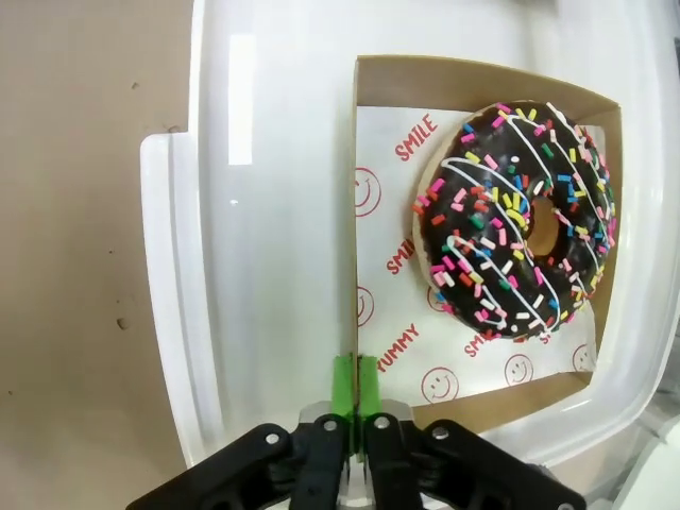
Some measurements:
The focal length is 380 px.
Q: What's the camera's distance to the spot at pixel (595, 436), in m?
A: About 0.191 metres.
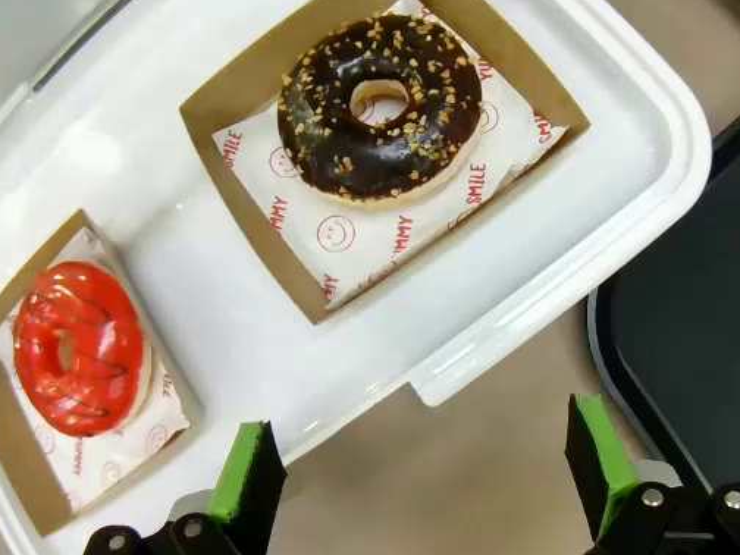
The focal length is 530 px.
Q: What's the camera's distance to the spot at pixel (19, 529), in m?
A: About 0.254 metres.
